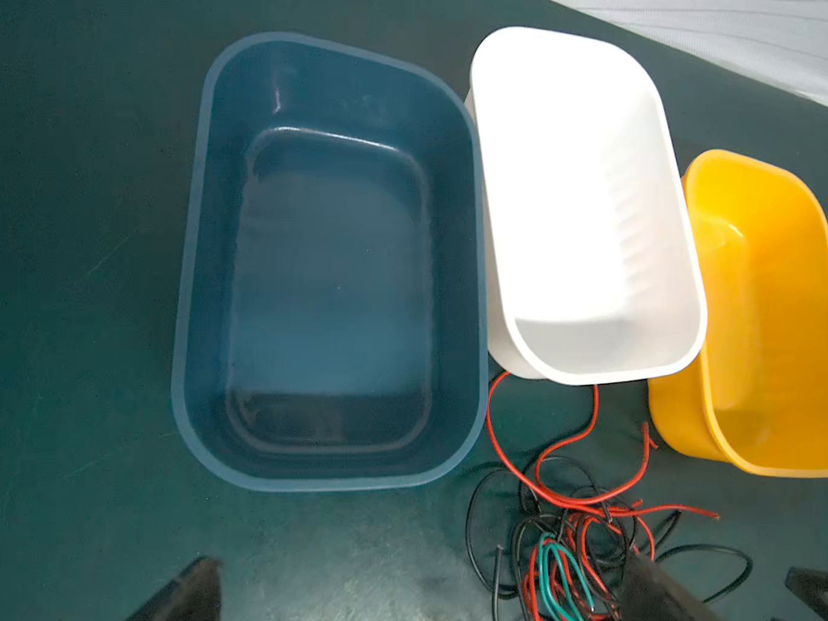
Q: Which way must the blue bin at x=330, y=378 move to reach the yellow tub at x=760, y=409, left or right?
A: Right
Q: Which way, right or left, should the white bin at x=594, y=277 be shifted to be centred horizontally in the image?
A: Left
Q: Is the blue bin at x=330, y=378 more than 40 cm in width?
A: No
